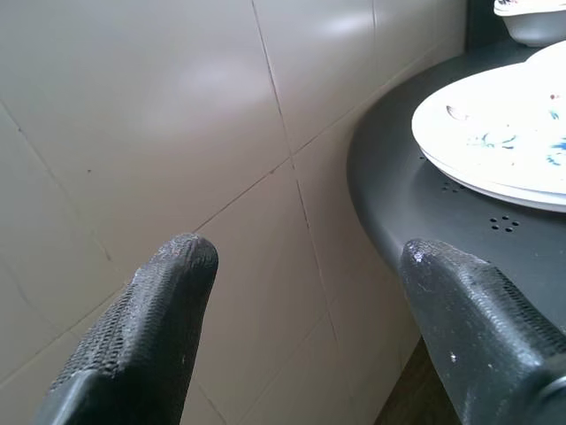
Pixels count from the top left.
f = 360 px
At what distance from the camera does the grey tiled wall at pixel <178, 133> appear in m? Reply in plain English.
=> It's roughly 0.269 m from the lens.
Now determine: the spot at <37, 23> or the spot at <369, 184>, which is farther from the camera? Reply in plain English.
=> It would be the spot at <369, 184>.
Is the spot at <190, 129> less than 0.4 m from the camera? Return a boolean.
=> true
